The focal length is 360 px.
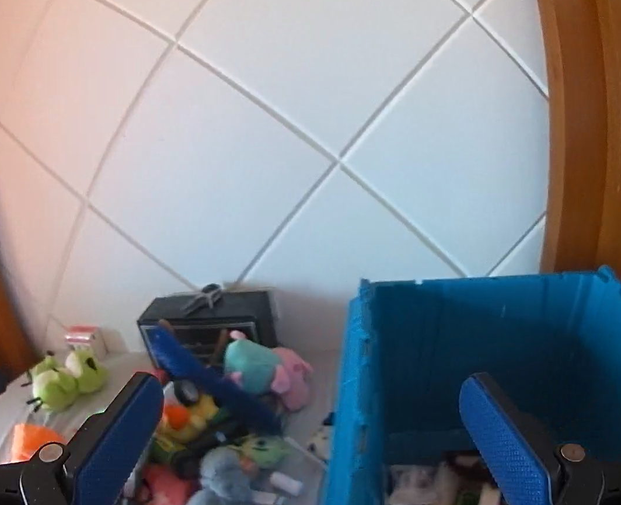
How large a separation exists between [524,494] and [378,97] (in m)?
0.676

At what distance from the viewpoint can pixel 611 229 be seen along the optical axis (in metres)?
0.545

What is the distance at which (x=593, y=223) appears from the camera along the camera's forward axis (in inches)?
22.32

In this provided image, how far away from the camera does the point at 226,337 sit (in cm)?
67.4

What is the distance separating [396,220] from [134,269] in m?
0.613

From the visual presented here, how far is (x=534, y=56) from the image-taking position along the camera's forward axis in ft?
1.837

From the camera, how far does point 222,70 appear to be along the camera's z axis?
0.628 meters

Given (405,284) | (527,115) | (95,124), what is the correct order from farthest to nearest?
(95,124)
(527,115)
(405,284)

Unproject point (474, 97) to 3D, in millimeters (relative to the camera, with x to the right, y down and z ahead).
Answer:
(323, -309, 613)

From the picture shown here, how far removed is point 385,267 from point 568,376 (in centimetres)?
43.6

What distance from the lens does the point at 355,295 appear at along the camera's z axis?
0.783 m

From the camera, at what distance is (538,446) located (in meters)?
0.064

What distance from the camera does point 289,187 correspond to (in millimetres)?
708

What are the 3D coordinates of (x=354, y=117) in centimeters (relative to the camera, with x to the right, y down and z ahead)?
(8.3, -25.7, 65.0)

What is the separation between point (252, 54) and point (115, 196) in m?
0.435

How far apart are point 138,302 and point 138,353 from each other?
0.554 feet

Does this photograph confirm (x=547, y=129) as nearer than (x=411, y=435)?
No

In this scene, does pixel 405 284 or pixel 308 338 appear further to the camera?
pixel 308 338

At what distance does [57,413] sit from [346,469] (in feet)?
2.640

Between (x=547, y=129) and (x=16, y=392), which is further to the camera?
(x=16, y=392)

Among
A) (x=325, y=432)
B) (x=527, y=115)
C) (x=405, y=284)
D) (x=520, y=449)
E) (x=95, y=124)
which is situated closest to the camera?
(x=520, y=449)

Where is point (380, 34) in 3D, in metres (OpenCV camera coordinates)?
(0.132, -0.414, 0.585)

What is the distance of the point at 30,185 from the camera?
730mm
